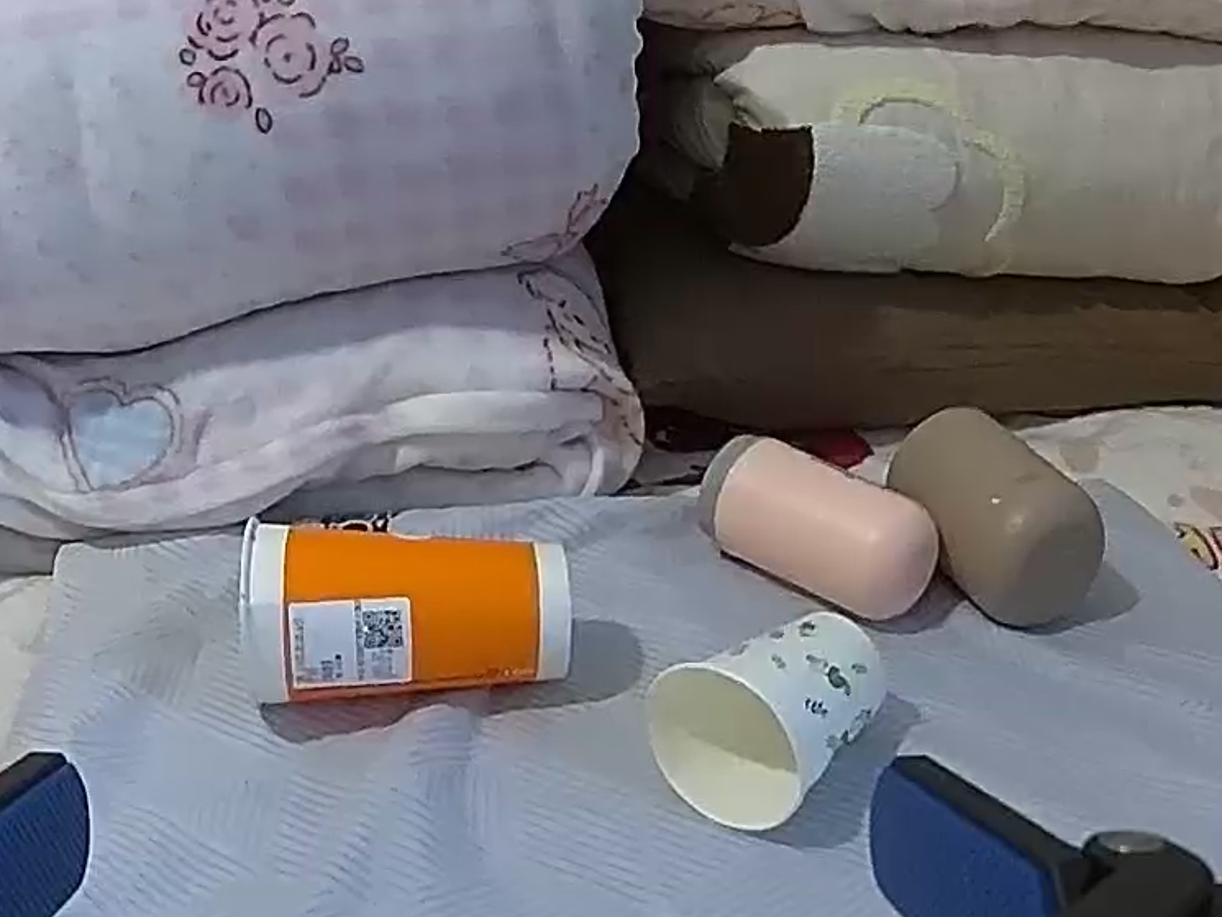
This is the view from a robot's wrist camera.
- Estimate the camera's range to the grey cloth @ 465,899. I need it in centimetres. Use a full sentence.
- Relative to the camera, the grey cloth @ 465,899 sits at a depth of 41.0 cm.
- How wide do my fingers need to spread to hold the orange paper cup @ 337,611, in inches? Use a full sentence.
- In reality, the orange paper cup @ 337,611 is 2.5 in wide.
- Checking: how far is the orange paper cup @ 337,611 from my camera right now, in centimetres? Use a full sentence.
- From the viewpoint of this photo, the orange paper cup @ 337,611 is 47.9 cm away.
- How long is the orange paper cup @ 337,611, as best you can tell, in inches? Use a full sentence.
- Tip to tip, the orange paper cup @ 337,611 measures about 5.2 in.
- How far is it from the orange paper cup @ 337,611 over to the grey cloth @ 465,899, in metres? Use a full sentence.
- The grey cloth @ 465,899 lies at a distance from the orange paper cup @ 337,611 of about 0.127 m.
